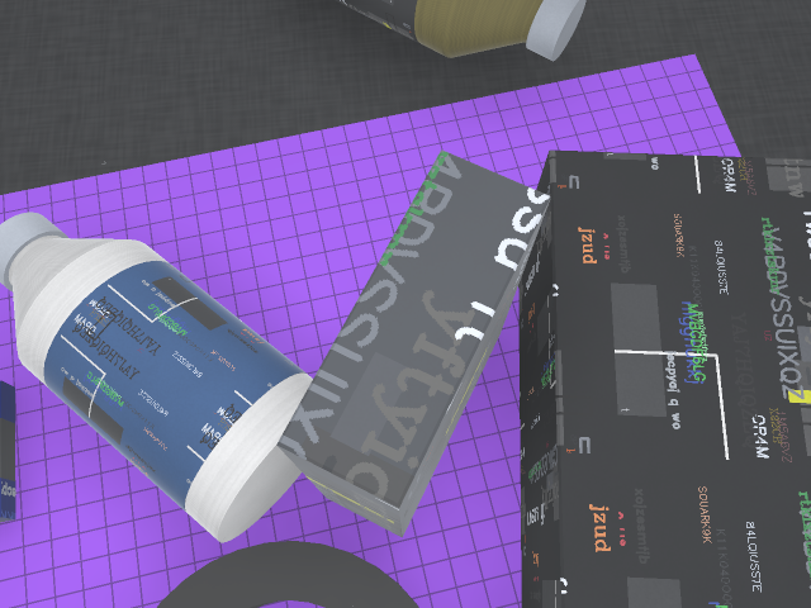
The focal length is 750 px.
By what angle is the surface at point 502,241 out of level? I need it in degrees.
about 0 deg

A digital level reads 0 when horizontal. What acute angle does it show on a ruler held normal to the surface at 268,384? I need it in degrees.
about 55 deg

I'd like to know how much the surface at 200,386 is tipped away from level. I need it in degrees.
about 5 deg

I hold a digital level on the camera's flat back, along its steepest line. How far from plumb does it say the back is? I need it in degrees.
about 70 deg

